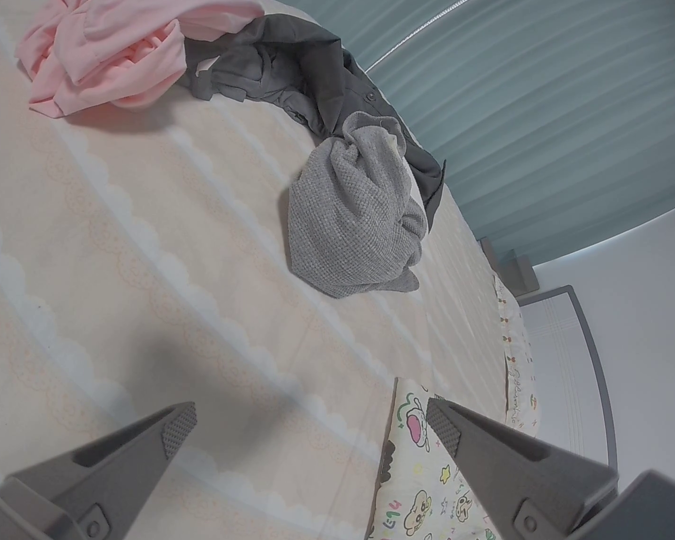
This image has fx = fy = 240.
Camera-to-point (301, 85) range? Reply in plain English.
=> Its depth is about 29.2 cm.
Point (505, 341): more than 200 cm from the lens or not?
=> No
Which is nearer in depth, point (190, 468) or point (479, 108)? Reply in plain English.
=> Should be point (190, 468).
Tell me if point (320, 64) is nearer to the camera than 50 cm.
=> Yes
